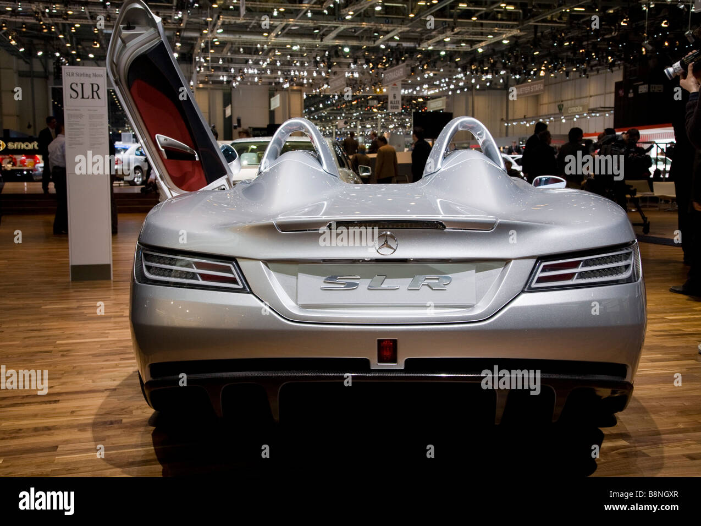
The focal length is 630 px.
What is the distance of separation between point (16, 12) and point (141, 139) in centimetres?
2016

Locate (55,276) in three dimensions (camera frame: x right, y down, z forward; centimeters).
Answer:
(-302, 14, 646)

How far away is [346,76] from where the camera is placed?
27890 mm

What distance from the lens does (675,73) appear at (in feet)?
11.7

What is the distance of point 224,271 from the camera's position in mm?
1699

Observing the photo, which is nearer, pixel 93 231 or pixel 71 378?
pixel 71 378

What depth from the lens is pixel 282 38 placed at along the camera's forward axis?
24399mm

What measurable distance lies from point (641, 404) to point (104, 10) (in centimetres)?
2088

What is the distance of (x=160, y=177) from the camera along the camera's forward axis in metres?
4.10

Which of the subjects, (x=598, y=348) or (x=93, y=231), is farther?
(x=93, y=231)

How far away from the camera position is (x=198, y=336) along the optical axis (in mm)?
1654

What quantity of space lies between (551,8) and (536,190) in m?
20.2

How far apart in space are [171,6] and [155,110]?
60.7 ft

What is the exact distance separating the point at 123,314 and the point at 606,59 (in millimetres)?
24261

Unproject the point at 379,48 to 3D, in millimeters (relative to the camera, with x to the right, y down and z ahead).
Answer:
(1207, -9066, 26676)

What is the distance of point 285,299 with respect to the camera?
1663 mm

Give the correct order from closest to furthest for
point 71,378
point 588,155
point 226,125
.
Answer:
point 71,378, point 588,155, point 226,125

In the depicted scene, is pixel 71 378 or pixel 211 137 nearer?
pixel 71 378

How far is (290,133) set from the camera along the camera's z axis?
3.19m

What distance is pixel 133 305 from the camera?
5.79ft

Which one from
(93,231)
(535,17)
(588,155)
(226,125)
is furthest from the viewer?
(226,125)

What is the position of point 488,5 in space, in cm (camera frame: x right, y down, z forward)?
(462, -862, 2115)

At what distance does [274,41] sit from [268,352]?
81.1 feet
